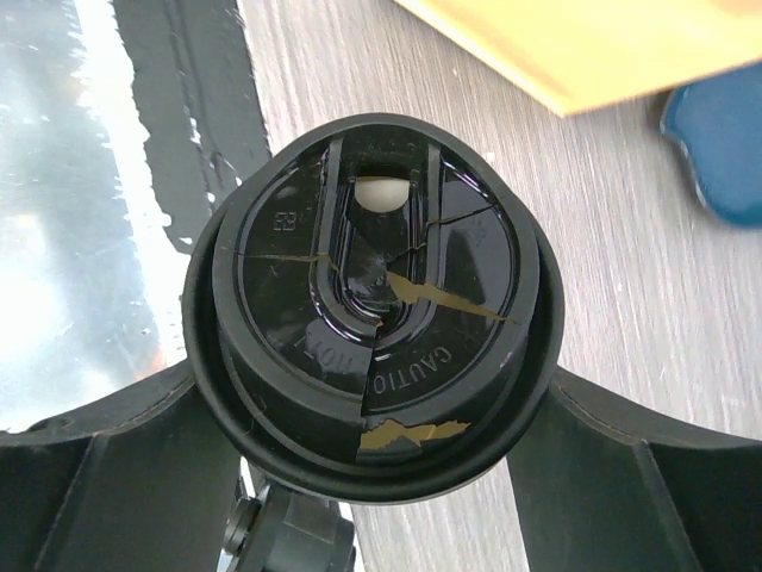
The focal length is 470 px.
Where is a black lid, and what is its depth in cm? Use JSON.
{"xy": [374, 350], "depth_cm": 8.5}
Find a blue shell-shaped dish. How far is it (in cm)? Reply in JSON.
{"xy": [712, 116], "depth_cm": 41.4}
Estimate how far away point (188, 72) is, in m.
0.39
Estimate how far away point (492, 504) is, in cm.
44.4
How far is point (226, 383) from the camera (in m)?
0.10
